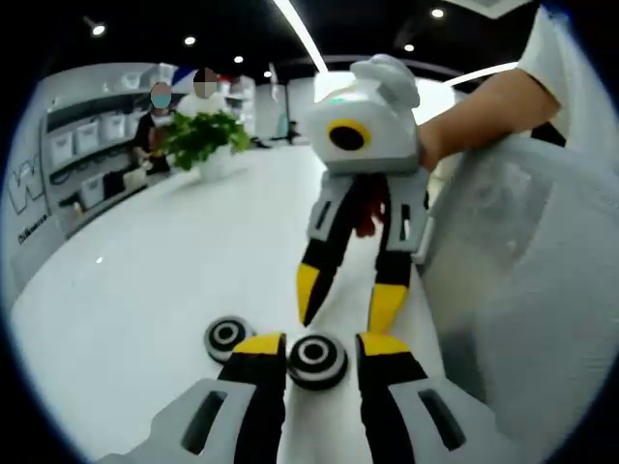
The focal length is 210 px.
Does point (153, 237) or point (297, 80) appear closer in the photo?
point (153, 237)

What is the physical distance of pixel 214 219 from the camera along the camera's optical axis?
1.217 feet

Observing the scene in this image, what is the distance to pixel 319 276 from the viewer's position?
152 millimetres

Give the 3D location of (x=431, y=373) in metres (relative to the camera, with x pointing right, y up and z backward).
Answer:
(0.086, -0.102, -0.112)

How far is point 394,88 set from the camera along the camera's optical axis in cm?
9.8

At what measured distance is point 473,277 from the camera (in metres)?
0.166

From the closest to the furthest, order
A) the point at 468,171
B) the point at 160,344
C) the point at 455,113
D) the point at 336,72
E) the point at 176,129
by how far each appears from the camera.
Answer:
the point at 160,344 < the point at 455,113 < the point at 468,171 < the point at 176,129 < the point at 336,72

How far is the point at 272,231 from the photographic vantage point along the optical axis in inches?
12.43

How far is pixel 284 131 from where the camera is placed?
1882 millimetres

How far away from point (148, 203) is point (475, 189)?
890mm

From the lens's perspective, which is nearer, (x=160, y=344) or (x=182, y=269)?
(x=160, y=344)

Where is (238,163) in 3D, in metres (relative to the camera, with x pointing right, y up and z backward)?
(-0.431, 0.408, -1.028)

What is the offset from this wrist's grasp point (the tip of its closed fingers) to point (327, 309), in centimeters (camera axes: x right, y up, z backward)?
(0.6, -0.7, -6.5)

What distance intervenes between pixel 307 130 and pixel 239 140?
2.282 feet

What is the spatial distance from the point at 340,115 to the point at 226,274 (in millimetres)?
208

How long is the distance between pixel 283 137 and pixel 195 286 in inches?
78.32

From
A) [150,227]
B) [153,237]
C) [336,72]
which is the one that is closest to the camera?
[153,237]

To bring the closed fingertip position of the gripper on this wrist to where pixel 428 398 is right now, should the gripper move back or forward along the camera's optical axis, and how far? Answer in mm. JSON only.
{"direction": "back", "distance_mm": 68}

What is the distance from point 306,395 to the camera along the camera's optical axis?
110 millimetres

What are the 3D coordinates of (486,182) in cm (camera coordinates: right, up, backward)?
(19.7, 6.5, -17.3)

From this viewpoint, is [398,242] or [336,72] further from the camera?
[336,72]

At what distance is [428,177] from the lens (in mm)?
127

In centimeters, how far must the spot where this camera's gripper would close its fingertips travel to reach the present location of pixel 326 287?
5.1

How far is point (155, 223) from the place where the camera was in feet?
1.260

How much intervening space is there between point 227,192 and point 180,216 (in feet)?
0.520

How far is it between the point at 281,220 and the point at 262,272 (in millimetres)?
136

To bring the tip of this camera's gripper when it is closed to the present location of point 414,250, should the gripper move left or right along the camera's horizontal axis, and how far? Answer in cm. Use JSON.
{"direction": "right", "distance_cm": 5.9}
